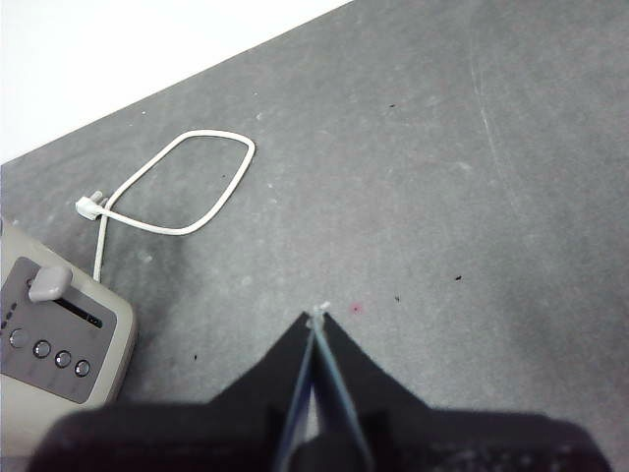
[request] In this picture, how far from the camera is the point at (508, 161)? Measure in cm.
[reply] about 41.1 centimeters
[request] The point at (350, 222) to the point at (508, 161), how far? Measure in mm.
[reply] about 157 millimeters
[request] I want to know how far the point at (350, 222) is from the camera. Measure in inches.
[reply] about 17.2 inches
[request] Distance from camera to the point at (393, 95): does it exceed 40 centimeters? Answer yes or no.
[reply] yes
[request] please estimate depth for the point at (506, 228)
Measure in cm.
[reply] about 37.2 centimeters
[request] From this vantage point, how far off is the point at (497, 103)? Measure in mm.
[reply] about 457 millimeters
